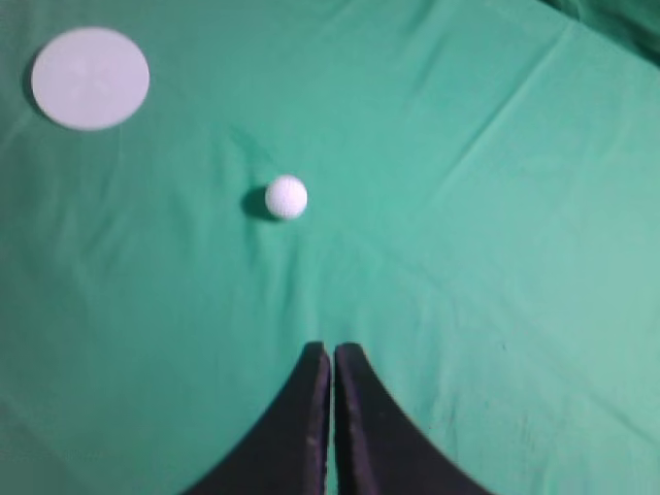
Question: Give me the range from the camera to the spot at (599, 302). No need to be exact.
Answer: 473 mm

Question: How far do you reckon the spot at (237, 210) is from the spot at (628, 282)? No need to be exact.
Answer: 381 mm

Question: I want to know how far the spot at (286, 123) is from the camera. No need to be exact.
Answer: 545 mm

Question: How far does the spot at (494, 286) sit from the spot at (378, 362)? No need to be exact.
Answer: 132 mm

Question: What's the z-distance of the spot at (590, 192) from the camera? No need to be exact.
Answer: 513 mm

Question: Roughly how far is the spot at (599, 302) from the spot at (590, 192) in the actual scene? No need to be exact.
Answer: 113 mm

Question: For this image, determine the depth of the spot at (494, 286). No need to be exact.
Answer: 480 mm

Question: From where this photo was taken, how far away is the spot at (237, 210)? No need to be exact.
Answer: 508 mm

